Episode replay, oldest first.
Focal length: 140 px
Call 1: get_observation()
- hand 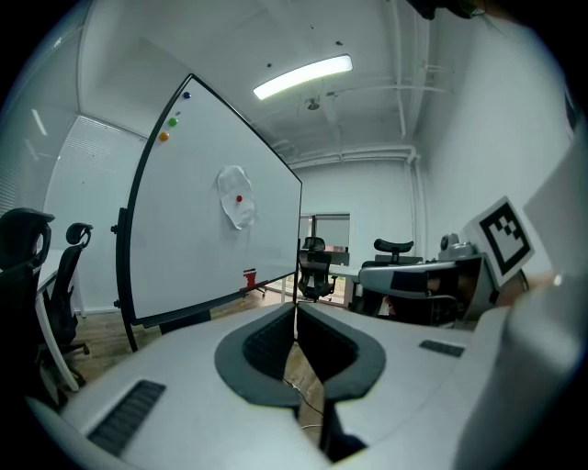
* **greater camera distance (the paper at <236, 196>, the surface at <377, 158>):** The surface at <377, 158>.
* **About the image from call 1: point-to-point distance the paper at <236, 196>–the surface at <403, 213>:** 2.7 meters.
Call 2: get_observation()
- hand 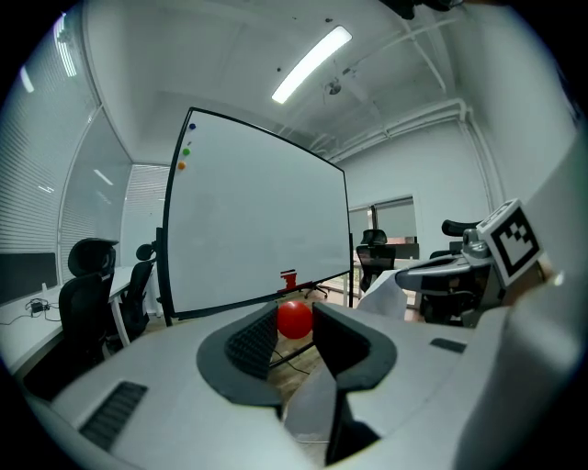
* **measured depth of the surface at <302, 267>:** 0.8 meters.
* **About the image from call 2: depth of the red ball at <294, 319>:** 0.1 meters.
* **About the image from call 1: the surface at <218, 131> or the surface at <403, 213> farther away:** The surface at <403, 213>.
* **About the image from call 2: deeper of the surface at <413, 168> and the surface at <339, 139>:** The surface at <339, 139>.
